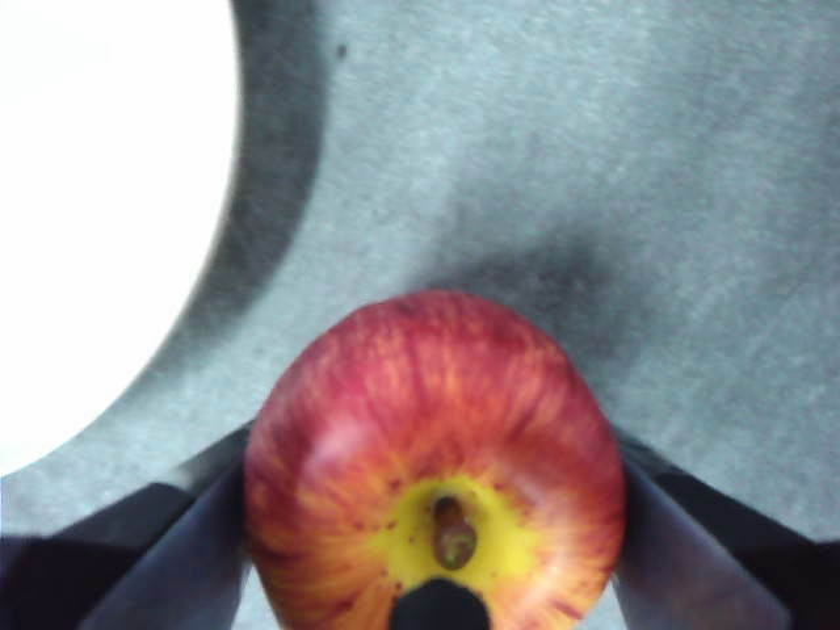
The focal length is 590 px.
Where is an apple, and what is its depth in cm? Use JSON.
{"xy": [433, 442], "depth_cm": 8.8}
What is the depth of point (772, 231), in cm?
14.5
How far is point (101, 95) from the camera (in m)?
0.172
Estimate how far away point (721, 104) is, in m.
0.146
